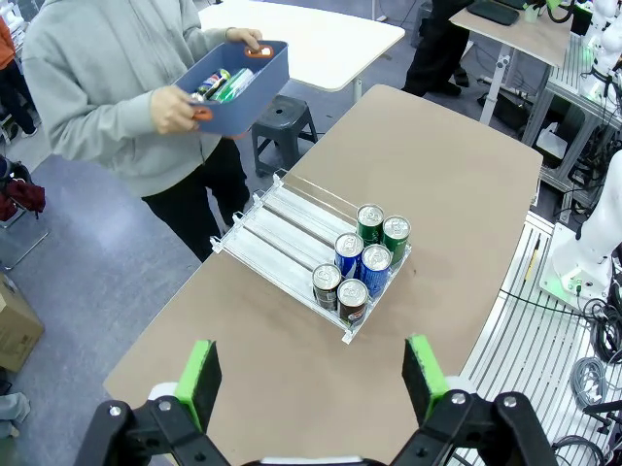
Looking at this photo, what's the depth of the spot at pixel (392, 360) in centimetres?
63.6
Looking at this photo, what's the depth of the spot at pixel (394, 405) in centimetres?
59.1
Looking at this photo, what's the depth of the spot at pixel (338, 140) in centimetres?
95.1
